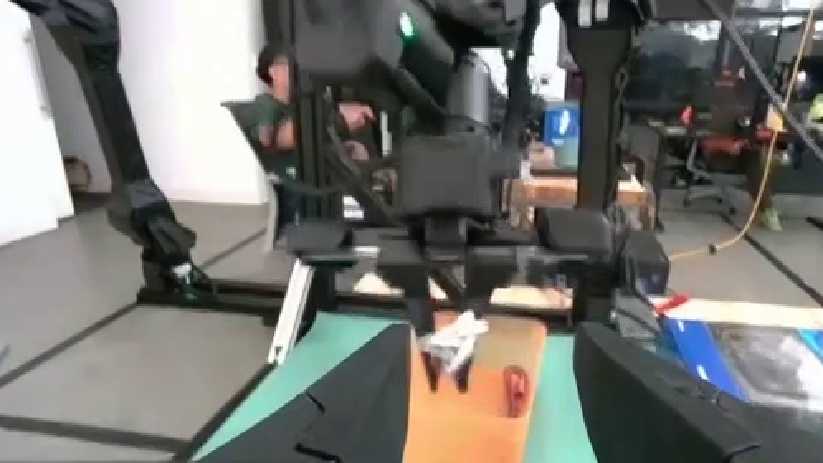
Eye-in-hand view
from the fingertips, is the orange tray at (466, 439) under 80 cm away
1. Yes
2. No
1
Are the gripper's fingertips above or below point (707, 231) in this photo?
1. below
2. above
1
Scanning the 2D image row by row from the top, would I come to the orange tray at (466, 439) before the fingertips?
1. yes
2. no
2
